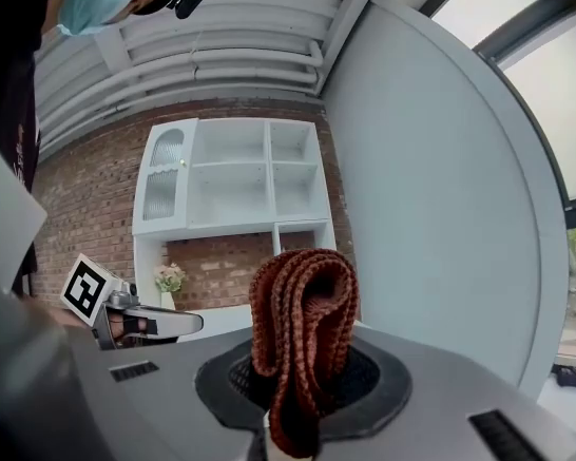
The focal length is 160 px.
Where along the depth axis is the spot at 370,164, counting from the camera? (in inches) approx. 35.0 in
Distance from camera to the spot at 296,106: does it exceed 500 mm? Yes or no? yes
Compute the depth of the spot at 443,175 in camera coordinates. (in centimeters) approx. 44.8 cm
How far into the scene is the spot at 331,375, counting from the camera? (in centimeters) approx. 5.8 cm
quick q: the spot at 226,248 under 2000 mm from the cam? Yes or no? yes
